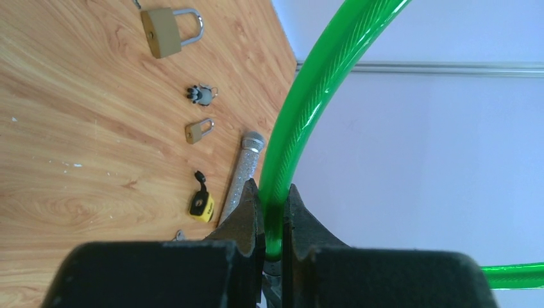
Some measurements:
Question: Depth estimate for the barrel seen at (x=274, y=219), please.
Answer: ~9.5 centimeters

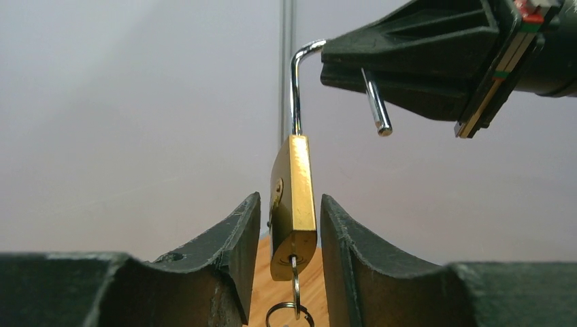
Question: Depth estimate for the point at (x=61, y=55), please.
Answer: ~43.0 centimeters

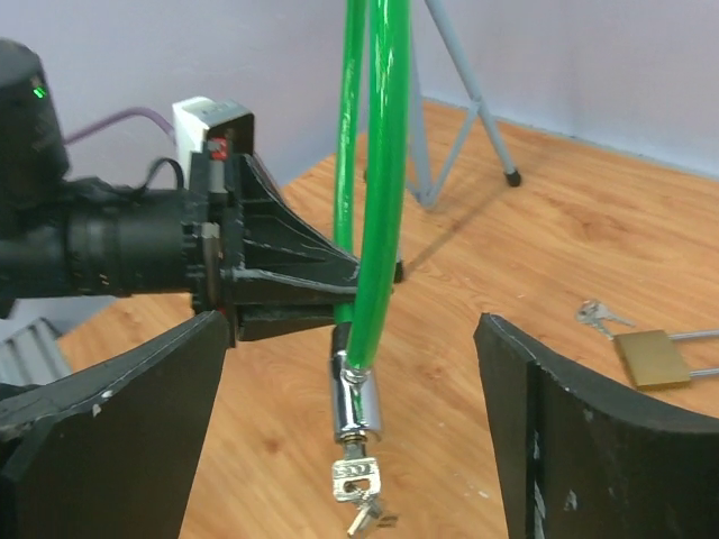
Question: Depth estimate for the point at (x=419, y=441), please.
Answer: ~43.7 centimeters

